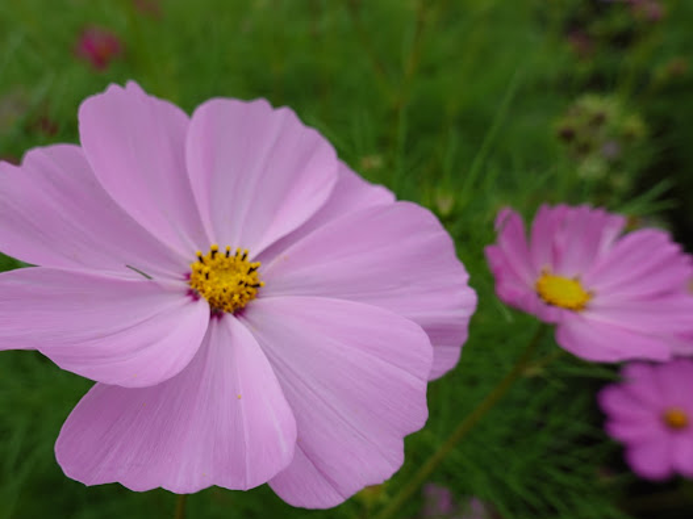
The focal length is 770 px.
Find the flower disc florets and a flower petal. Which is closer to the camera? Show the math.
Flower disc florets: pixel (225, 279), depth: about 13.9 cm
Flower petal: pixel (187, 425), depth: about 11.6 cm
Compare the depths: 11.6 < 13.9
Answer: flower petal
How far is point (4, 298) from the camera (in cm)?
11.4
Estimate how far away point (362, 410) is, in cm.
12.1
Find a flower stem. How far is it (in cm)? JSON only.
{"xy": [462, 431], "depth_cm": 15.2}
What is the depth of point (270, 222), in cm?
14.9
